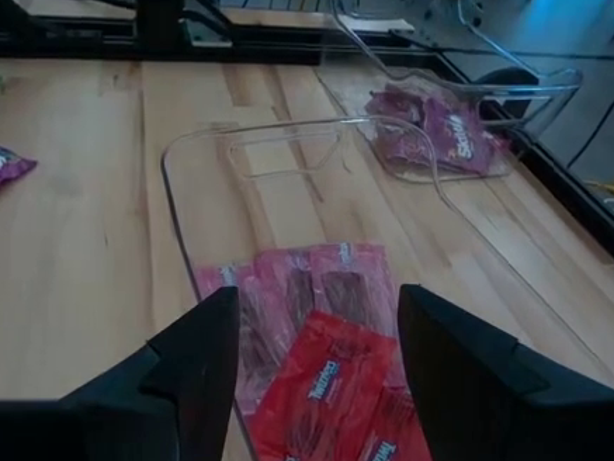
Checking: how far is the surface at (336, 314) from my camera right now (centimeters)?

around 29.4 cm

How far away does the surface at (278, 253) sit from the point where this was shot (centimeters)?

around 33.5 cm

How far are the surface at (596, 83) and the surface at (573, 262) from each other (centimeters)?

around 319.0 cm

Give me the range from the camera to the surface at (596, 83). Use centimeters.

around 301.2 cm

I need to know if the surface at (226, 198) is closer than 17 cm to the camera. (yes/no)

no

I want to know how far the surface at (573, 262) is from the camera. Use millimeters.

around 405 mm

